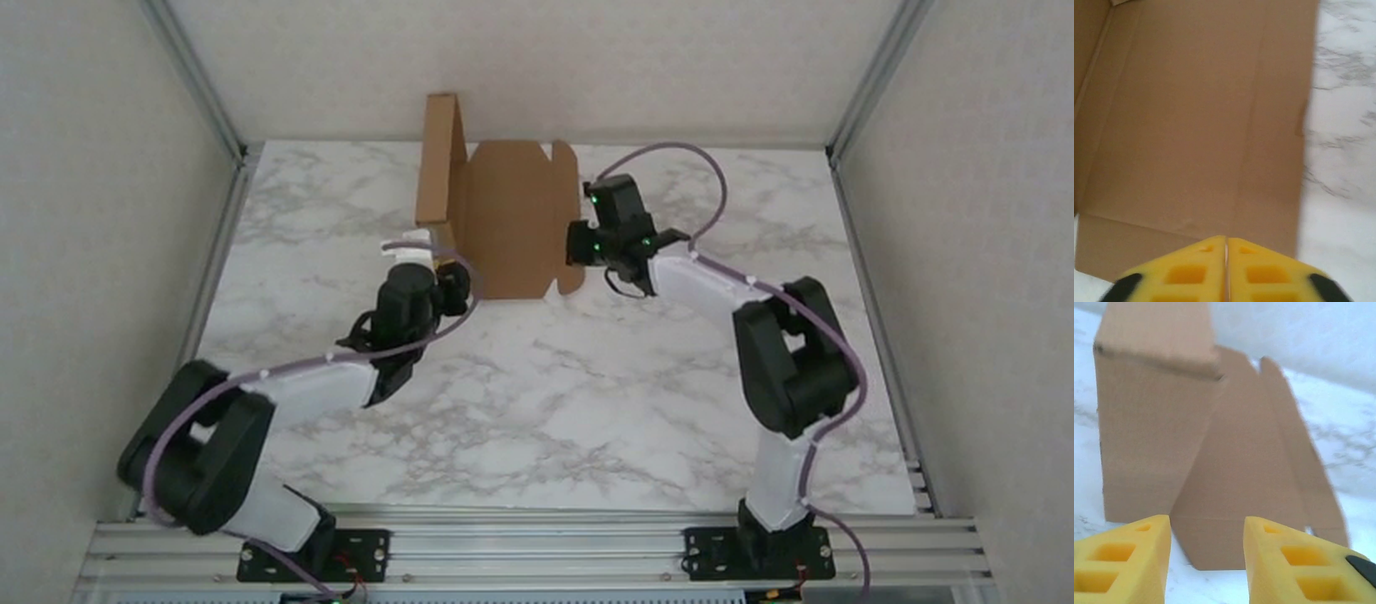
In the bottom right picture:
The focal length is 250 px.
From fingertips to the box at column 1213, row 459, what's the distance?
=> Around 7.5 in.
